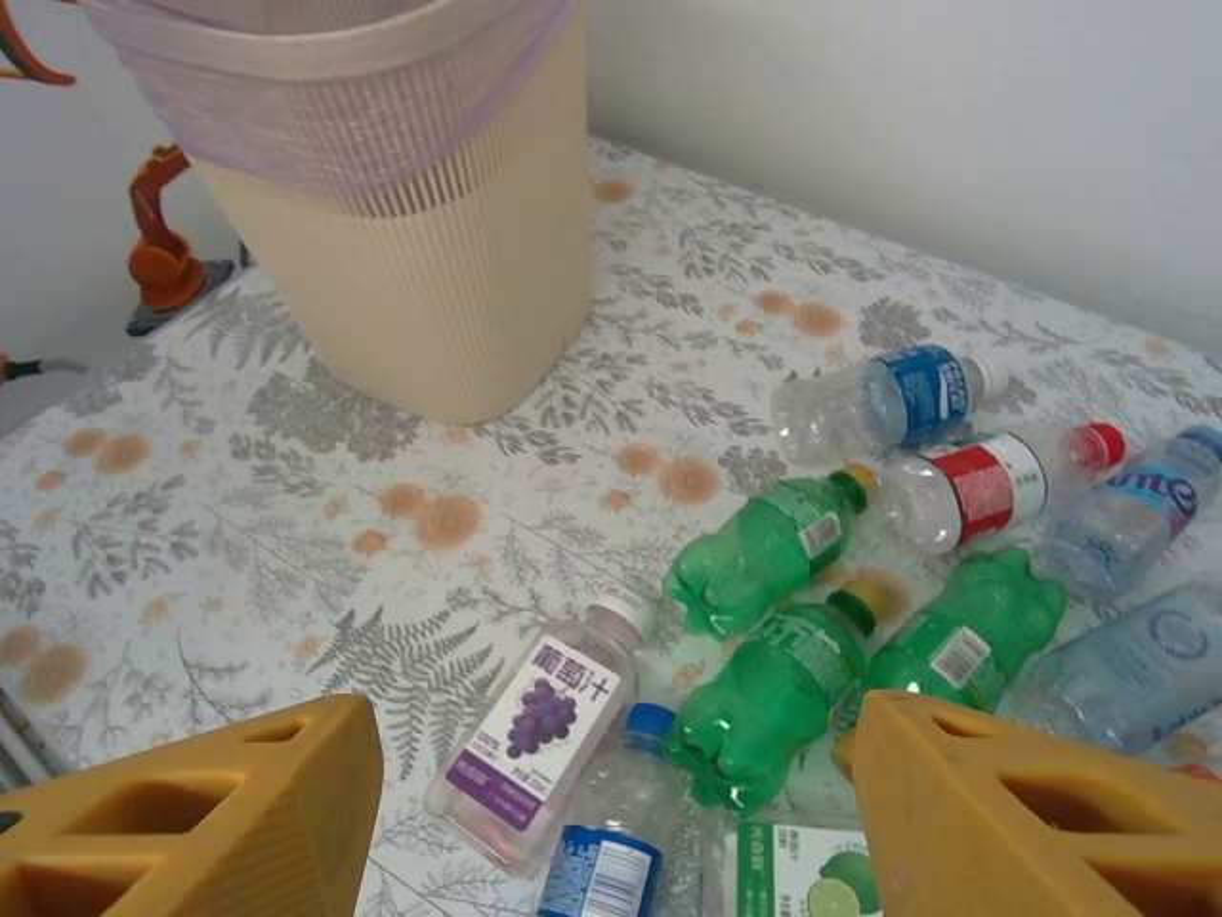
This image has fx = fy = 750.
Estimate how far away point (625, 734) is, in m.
0.402
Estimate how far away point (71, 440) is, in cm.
60.6
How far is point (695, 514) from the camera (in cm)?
51.8
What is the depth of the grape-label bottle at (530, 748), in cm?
38.8
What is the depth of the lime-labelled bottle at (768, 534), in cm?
43.8
